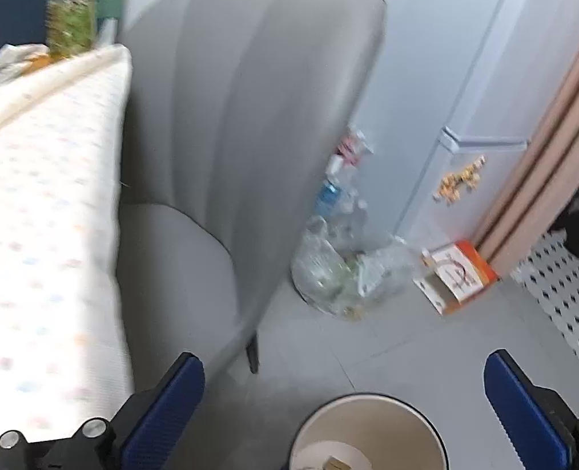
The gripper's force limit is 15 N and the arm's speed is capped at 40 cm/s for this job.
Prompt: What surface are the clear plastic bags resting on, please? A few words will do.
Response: A grey tiled floor

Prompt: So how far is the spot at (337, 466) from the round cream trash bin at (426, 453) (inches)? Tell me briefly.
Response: Roughly 8.5 in in a straight line.

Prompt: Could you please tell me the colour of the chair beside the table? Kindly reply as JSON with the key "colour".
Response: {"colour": "grey"}

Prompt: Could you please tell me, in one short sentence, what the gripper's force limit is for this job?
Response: The gripper's force limit is 15 N.

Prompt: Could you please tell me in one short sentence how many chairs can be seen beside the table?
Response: There is one chair beside the table.

